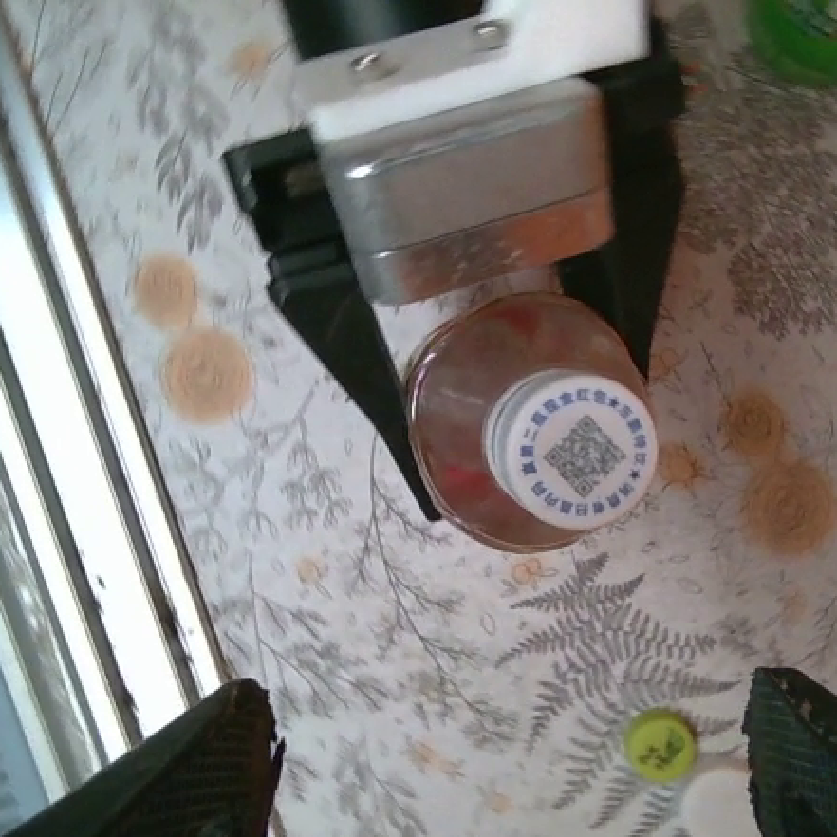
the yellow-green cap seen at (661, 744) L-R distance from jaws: 6.9 cm right
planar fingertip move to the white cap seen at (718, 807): 9.7 cm right, then 21.8 cm down
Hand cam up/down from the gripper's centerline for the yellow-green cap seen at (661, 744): down
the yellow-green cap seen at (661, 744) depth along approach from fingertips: 16.3 cm
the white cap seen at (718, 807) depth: 33.3 cm
